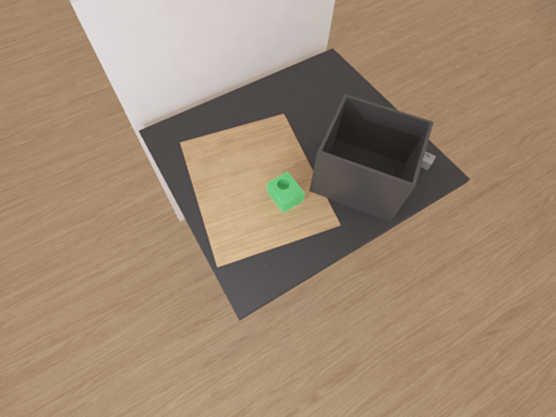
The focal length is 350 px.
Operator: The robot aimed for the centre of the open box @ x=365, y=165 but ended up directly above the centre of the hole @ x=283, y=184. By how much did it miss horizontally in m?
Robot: roughly 0.242 m
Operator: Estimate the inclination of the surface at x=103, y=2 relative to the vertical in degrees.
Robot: roughly 0 degrees
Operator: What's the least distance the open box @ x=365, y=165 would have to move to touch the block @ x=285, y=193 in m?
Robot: roughly 0.035 m
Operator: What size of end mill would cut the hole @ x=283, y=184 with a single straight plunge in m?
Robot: roughly 0.036 m
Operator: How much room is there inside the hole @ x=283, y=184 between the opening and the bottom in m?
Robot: roughly 0.028 m
